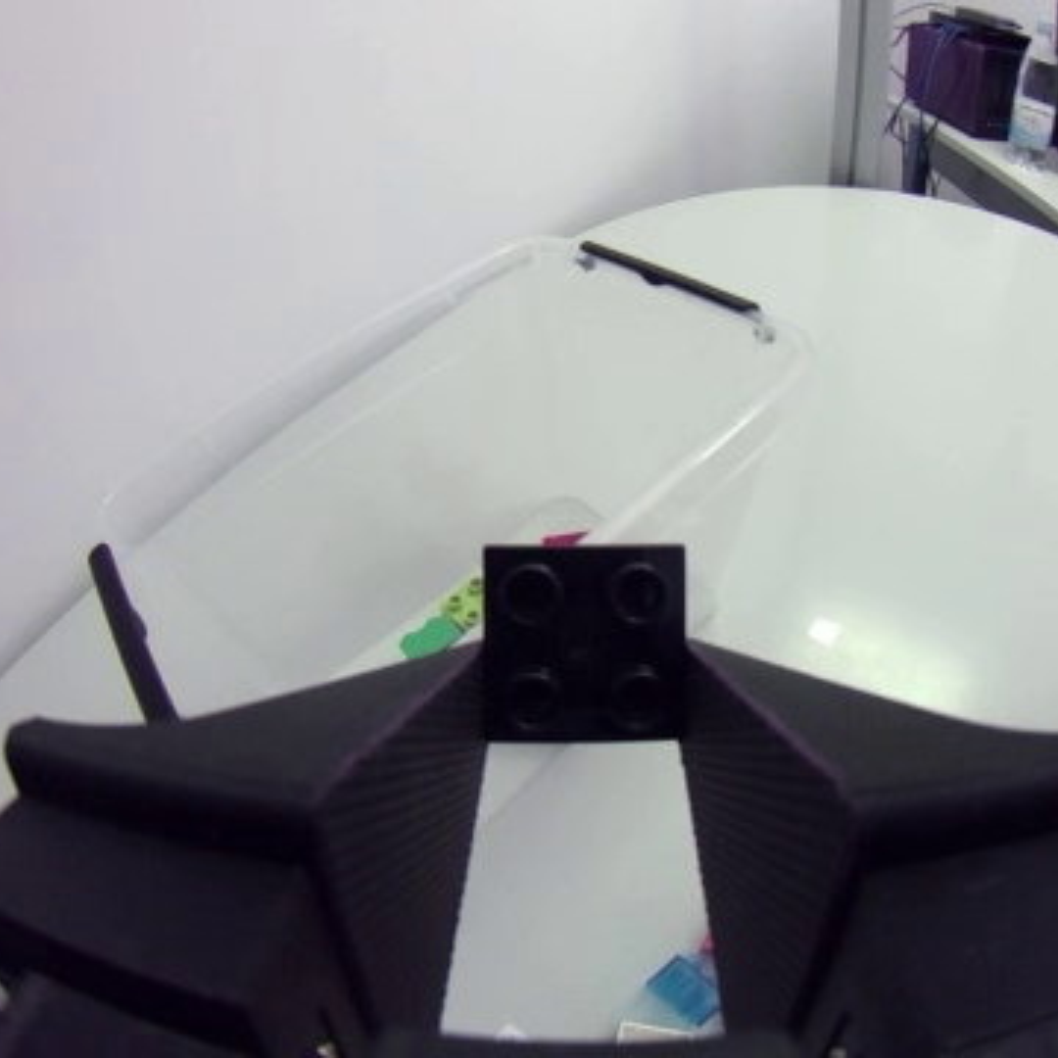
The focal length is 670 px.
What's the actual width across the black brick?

3.0 cm.

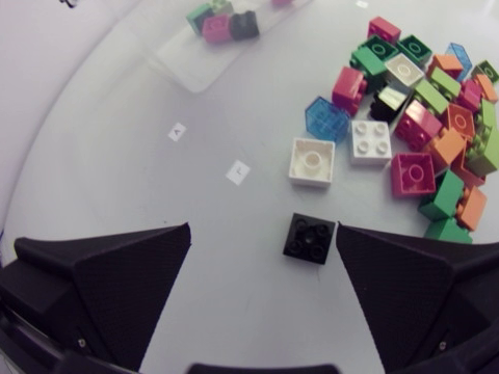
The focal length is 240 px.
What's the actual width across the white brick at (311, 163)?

3.3 cm.

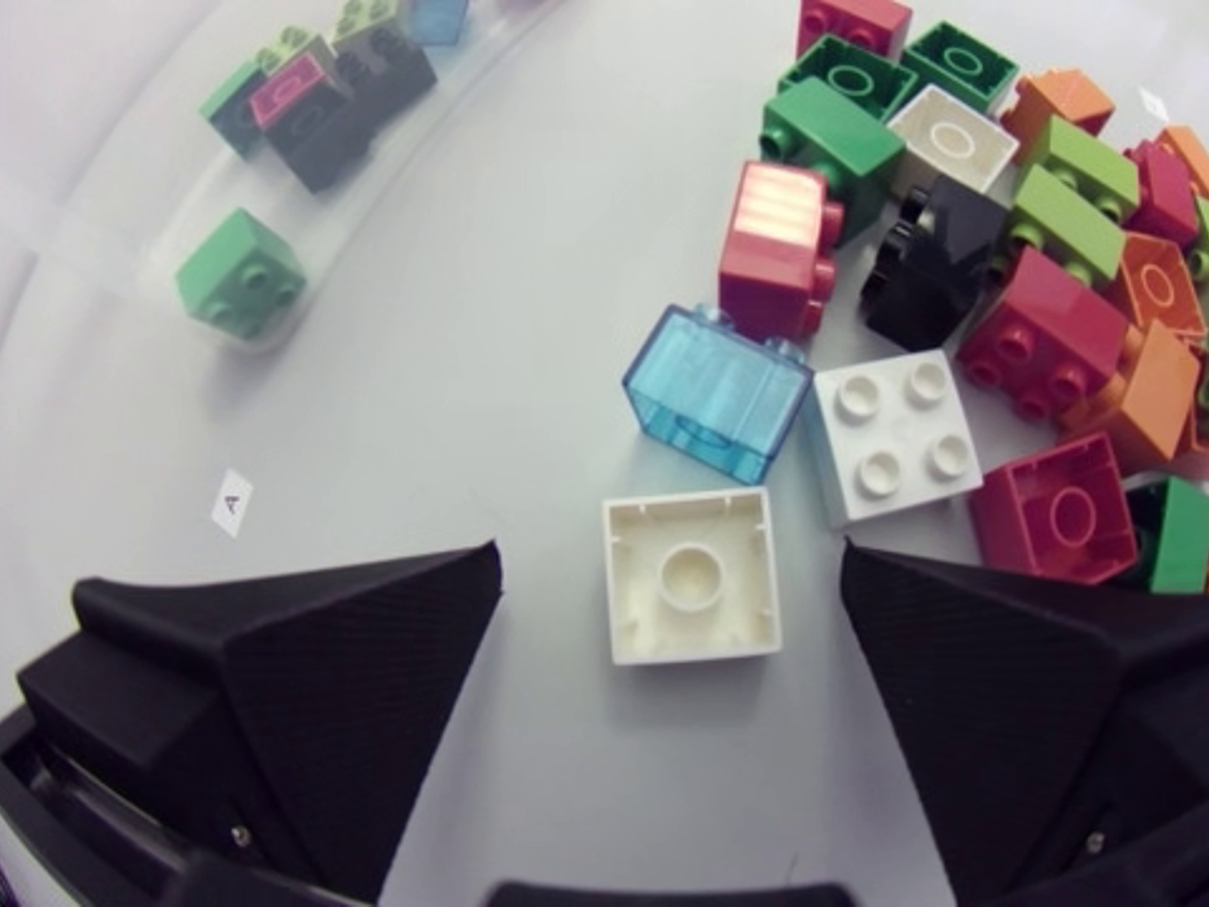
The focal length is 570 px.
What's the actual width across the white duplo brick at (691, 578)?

3.1 cm.

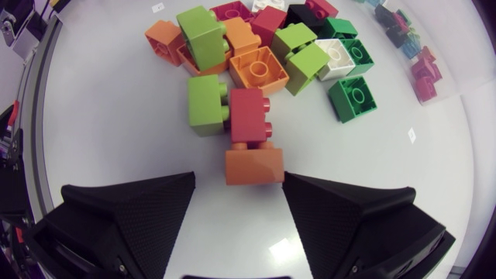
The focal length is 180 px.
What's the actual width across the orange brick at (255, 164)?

1.9 cm.

